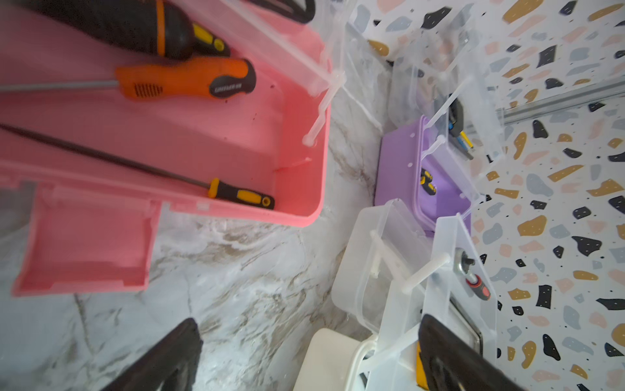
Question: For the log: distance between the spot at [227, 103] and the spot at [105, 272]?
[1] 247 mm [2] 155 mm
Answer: [2]

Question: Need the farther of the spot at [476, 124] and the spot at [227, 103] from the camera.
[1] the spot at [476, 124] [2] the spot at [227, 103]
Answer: [1]

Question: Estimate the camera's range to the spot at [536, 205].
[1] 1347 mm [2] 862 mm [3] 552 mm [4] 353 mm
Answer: [3]

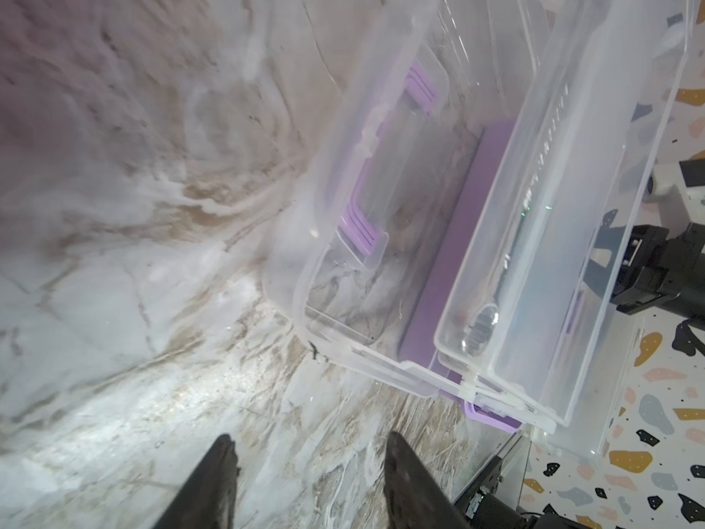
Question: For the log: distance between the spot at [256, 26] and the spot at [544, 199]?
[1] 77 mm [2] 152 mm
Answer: [2]

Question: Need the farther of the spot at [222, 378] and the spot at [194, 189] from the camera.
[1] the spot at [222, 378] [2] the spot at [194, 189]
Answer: [1]

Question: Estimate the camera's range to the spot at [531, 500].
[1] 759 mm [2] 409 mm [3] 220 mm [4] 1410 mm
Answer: [1]

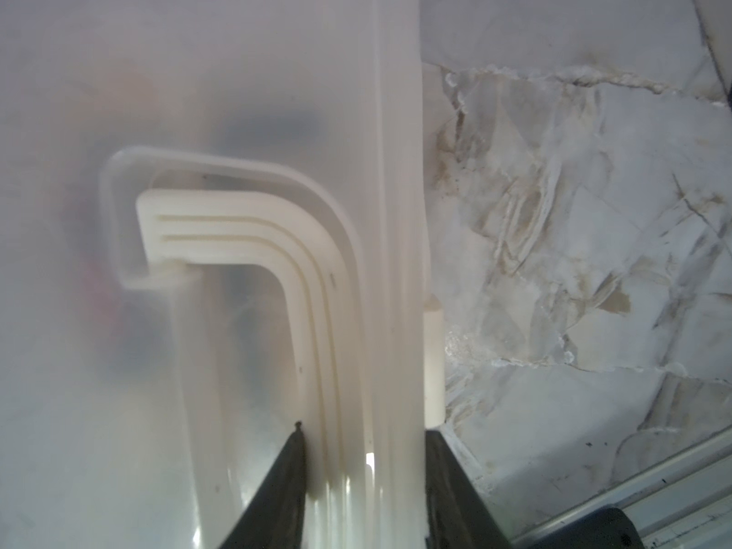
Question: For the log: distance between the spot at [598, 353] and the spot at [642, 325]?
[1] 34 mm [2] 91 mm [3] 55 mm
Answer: [1]

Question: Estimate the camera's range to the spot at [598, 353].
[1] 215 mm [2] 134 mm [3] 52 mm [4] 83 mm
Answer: [1]

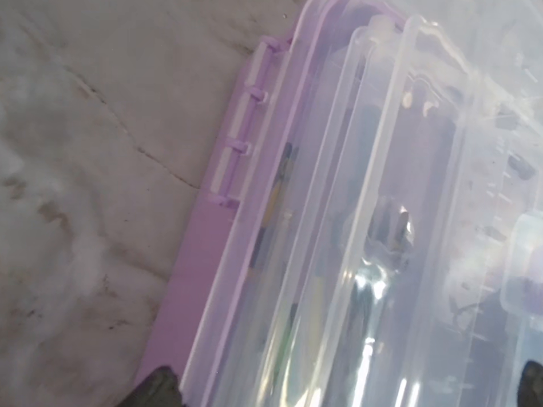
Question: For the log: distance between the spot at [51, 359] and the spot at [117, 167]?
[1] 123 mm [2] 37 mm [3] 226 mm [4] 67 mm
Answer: [4]

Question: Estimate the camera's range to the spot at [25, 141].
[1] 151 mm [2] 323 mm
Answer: [1]

